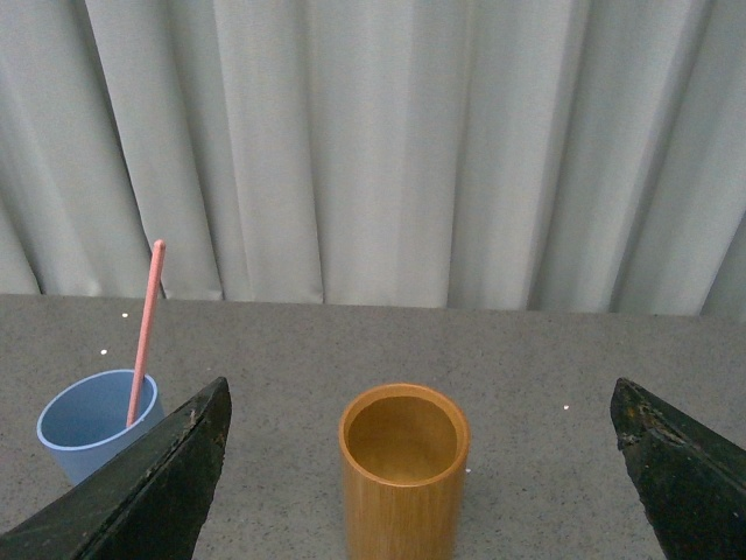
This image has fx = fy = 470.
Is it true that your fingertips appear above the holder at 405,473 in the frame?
Yes.
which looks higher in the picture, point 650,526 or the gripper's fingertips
In the picture, the gripper's fingertips appear higher than point 650,526.
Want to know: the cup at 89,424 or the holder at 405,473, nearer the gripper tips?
The holder sits closer.
